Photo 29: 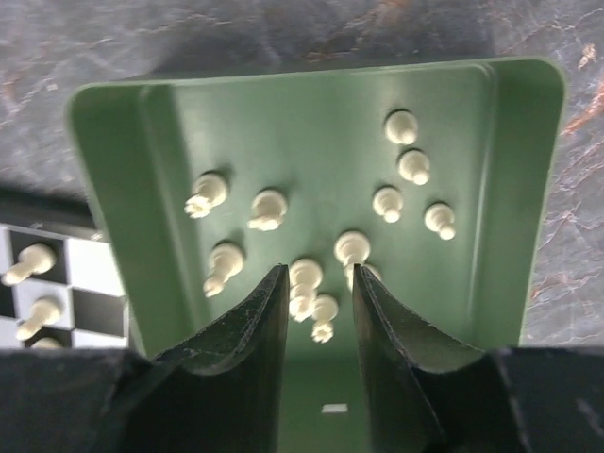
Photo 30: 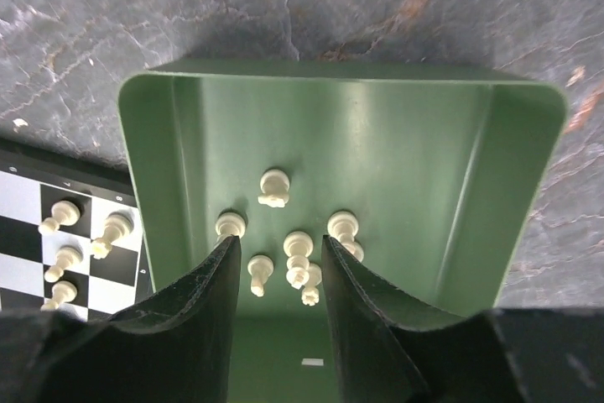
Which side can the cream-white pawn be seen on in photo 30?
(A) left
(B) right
A
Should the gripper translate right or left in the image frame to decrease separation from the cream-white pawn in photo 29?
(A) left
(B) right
A
